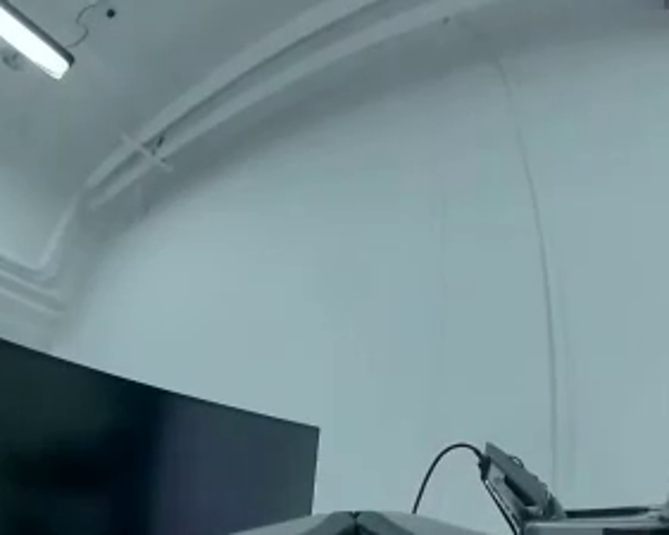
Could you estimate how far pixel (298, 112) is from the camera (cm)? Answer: That's 212 cm.
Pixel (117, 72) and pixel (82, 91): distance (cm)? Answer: Just about 37 cm.
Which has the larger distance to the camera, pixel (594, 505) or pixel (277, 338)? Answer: The more distant is pixel (277, 338).
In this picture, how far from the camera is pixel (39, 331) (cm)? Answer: About 264 cm.
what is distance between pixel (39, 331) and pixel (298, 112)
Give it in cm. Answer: Roughly 278 cm.
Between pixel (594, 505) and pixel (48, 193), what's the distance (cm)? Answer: Close to 371 cm.
